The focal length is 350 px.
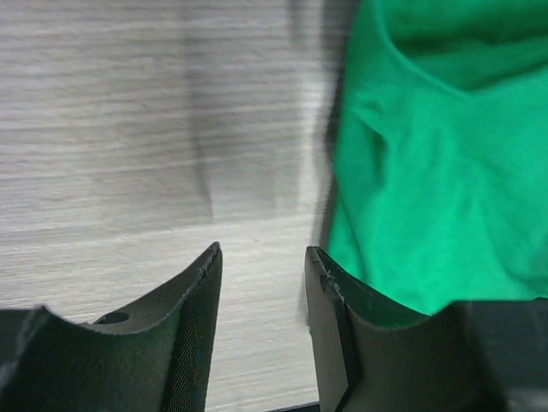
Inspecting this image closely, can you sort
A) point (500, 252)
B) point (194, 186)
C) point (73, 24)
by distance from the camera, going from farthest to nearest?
point (500, 252)
point (194, 186)
point (73, 24)

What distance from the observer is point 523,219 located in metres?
0.192

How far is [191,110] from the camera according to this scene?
5.07 inches

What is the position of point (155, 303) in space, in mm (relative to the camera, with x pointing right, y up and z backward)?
(-29, -24, -86)

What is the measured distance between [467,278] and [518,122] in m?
0.110

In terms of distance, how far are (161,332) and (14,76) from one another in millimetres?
100

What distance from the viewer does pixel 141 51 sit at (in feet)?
0.371

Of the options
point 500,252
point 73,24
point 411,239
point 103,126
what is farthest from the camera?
point 500,252

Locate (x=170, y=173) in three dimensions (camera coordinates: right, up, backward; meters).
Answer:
(-0.042, 0.013, -0.143)

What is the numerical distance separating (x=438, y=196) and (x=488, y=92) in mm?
51

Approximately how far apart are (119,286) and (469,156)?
0.179m

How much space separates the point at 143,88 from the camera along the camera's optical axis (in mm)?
120

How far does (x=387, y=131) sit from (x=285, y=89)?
0.043m

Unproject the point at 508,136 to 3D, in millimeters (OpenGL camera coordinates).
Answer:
(99, 30, -147)

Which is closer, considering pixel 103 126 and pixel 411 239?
pixel 103 126

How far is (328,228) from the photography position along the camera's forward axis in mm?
182

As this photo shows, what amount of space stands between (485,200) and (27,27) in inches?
7.93

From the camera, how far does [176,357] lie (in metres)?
0.074

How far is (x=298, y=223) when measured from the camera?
0.576 ft

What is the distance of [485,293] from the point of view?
0.230 m

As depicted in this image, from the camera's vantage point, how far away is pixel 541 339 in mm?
32
